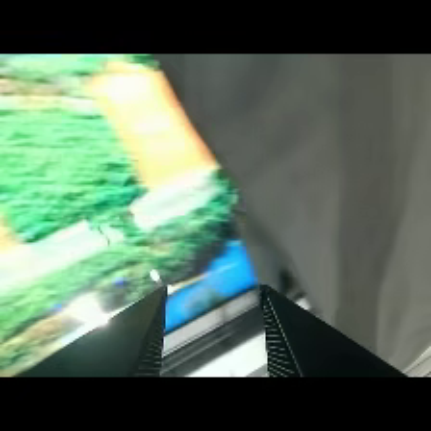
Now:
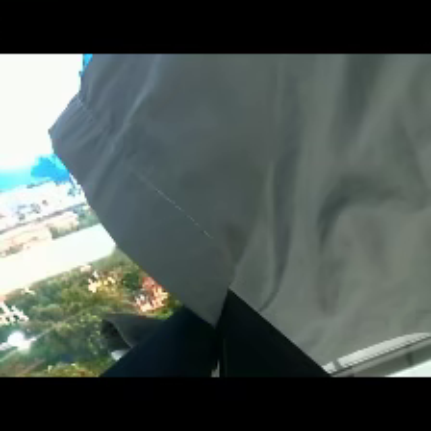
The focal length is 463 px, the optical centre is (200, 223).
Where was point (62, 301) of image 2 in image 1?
out of view
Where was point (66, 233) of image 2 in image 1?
out of view
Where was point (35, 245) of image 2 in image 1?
out of view
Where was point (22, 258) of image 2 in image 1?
out of view
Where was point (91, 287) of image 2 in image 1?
out of view
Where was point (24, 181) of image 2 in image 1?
out of view
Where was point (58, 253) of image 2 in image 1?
out of view
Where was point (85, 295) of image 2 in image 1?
out of view
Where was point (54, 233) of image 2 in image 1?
out of view
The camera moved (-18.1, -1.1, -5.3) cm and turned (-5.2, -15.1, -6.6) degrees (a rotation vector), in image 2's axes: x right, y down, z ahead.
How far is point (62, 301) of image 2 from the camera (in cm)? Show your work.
In image 1: out of view, so can't triangulate
Depth ≈ 27.7 cm
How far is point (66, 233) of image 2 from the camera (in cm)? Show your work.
In image 1: out of view, so can't triangulate
Depth ≈ 26.2 cm
